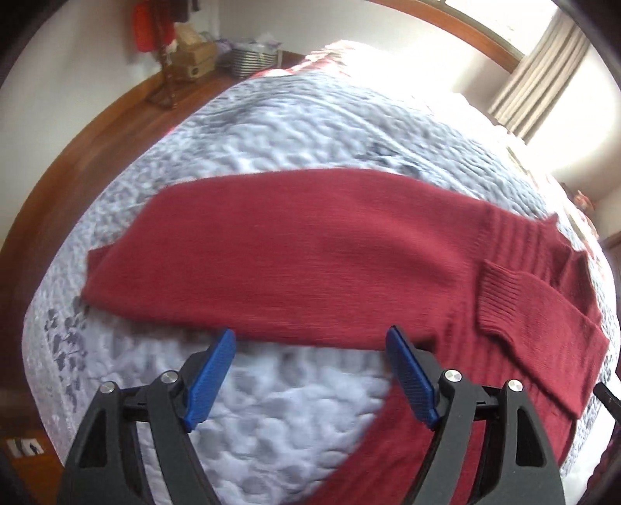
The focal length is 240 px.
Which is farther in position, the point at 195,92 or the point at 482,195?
the point at 195,92

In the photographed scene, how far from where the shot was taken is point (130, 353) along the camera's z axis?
5.47 inches

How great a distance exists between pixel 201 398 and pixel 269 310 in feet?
0.278

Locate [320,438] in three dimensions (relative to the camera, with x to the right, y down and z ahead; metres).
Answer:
(0.007, 0.118, 0.131)

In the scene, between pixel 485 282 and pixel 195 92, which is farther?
pixel 195 92

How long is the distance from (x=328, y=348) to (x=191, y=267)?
0.371 feet

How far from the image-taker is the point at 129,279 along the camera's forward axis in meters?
0.159

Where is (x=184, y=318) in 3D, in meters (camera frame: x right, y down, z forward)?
(-0.083, 0.036, 0.140)

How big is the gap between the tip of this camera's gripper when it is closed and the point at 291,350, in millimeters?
29

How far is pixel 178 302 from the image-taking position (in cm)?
14.5

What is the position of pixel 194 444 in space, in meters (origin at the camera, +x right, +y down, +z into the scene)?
(-0.076, 0.118, 0.109)

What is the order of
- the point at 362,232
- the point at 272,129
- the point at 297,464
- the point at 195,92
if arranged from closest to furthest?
the point at 297,464 → the point at 362,232 → the point at 272,129 → the point at 195,92

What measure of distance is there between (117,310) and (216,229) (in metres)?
0.116

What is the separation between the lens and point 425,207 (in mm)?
213

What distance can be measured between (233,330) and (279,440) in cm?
8.0

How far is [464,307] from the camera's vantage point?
0.186 metres

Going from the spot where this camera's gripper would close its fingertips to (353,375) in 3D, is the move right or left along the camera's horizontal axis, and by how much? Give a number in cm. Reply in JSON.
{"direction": "right", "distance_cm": 3.1}

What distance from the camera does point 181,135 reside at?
0.339 metres

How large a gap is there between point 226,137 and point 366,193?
0.542 feet

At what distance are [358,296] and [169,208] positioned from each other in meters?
0.181

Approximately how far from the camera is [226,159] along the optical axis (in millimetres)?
218

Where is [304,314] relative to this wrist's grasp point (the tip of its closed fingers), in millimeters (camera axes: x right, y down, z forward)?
(-3, -2, 22)

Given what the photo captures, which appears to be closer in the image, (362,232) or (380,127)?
(362,232)

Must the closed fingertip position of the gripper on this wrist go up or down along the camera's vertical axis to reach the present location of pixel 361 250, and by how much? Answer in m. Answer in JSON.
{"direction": "up", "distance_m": 0.046}

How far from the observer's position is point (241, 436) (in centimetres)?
11.9

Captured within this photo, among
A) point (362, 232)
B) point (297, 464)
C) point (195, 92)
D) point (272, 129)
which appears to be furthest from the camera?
point (195, 92)

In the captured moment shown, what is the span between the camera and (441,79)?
104.4cm
